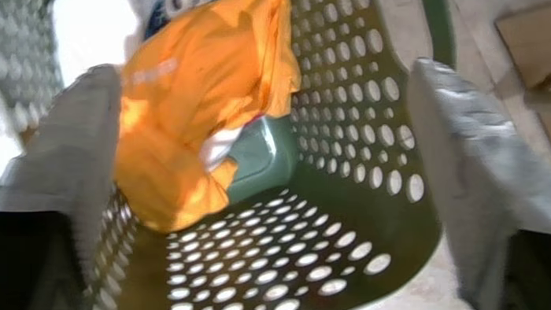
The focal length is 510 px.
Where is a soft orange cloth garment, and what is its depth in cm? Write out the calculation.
Position in the image: (212, 76)
Opposite edges: (139, 50), (246, 122)
Apparent size = √((246 − 139)² + (122 − 50)²) = 129 px
True size ≈ 13.3 cm
Distance from the camera = focal length × true size ÷ apparent size = 510 × 13.3 ÷ 129 = 52.6 cm
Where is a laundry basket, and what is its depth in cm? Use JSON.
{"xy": [219, 287], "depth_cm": 41.9}
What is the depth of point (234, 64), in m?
0.499
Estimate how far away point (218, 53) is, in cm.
49.6
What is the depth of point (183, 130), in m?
0.522
